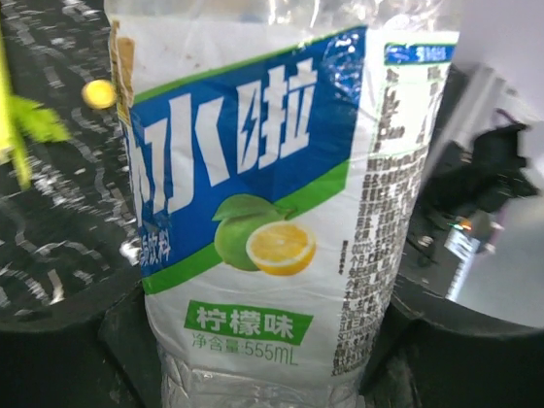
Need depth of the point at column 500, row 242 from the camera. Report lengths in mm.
582 mm

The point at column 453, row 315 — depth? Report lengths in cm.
7.7 cm

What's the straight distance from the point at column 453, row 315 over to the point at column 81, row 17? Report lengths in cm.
52.0 cm

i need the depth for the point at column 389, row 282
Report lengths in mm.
77 mm

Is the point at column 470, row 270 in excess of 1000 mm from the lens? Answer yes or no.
no

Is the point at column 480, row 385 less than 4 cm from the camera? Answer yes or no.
no

